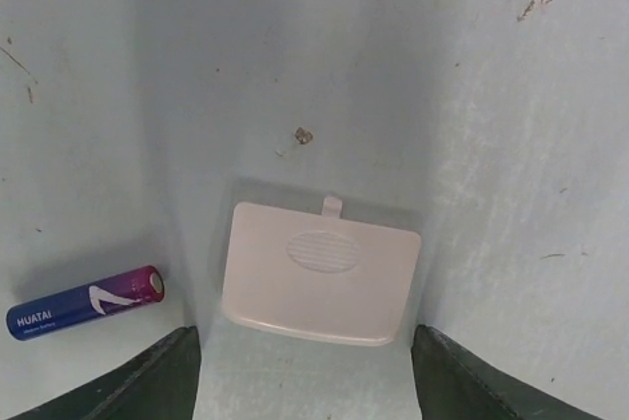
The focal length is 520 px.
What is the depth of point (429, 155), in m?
0.128
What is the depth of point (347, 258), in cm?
13.7
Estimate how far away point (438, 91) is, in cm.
12.2
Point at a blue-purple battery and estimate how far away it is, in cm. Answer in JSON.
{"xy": [138, 288], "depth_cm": 13.6}
